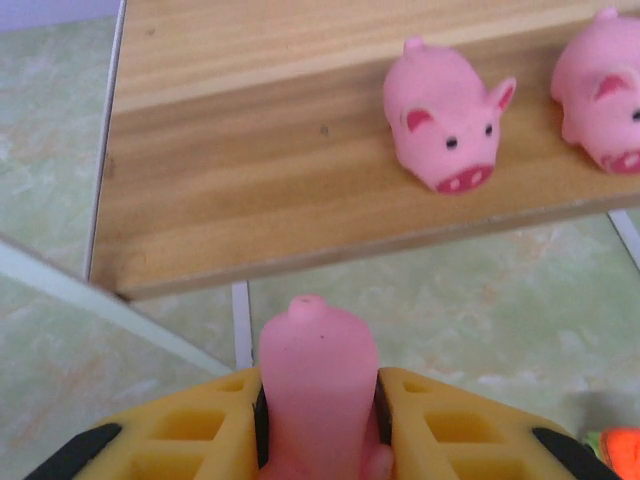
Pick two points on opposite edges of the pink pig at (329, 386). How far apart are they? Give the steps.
True size ~ 2.3 cm
Endpoints: (264, 388), (374, 386)
Size in pixels = sqrt((374 - 264)**2 + (388 - 386)**2) = 110 px
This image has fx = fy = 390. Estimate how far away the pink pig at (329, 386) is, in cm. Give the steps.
Depth = focal length * true size / size in pixels = 390 * 2.3 / 110 = 8.2 cm
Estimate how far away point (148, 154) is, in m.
0.15
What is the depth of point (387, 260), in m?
0.29
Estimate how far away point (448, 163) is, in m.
0.11
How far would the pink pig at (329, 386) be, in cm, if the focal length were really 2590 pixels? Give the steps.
Depth = focal length * true size / size in pixels = 2590 * 2.3 / 110 = 54.2 cm
